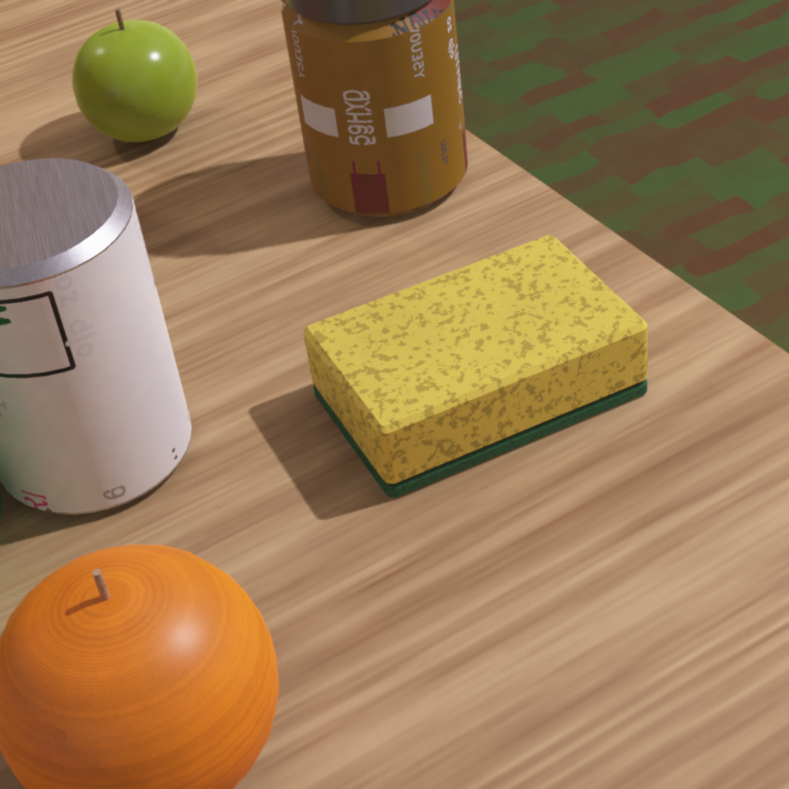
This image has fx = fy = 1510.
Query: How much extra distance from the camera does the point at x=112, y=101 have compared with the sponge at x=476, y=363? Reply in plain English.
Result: I'd say 7.0in.
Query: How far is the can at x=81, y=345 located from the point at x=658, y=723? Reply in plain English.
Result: ~8.7in
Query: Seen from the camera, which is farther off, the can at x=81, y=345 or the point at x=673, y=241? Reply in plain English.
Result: The point at x=673, y=241 is further.
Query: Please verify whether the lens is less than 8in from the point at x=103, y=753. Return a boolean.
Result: False
